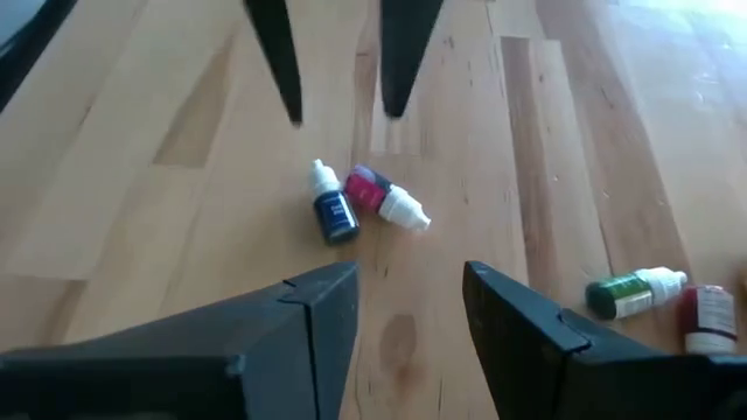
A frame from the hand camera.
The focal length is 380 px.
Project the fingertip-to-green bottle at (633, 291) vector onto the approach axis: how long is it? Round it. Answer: approximately 0.05 m
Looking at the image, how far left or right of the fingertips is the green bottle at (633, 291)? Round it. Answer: right by 0.11 m
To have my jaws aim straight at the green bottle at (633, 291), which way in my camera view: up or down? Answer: down
